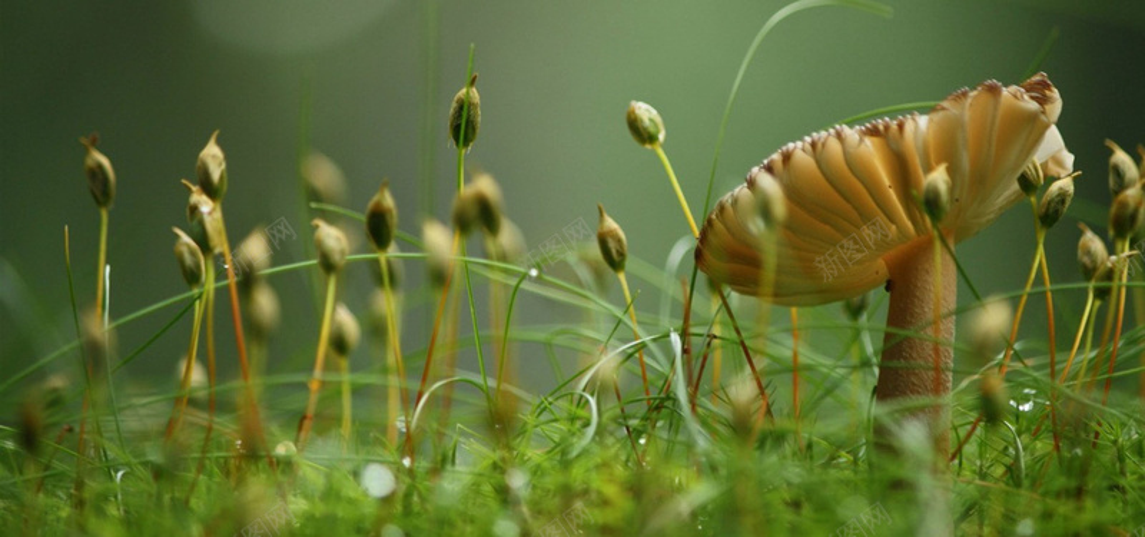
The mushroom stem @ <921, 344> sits 11 cm from the camera.
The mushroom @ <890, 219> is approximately 3 cm in width.
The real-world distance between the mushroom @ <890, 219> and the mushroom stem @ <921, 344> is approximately 1 cm.
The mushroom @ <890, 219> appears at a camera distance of 11 cm.
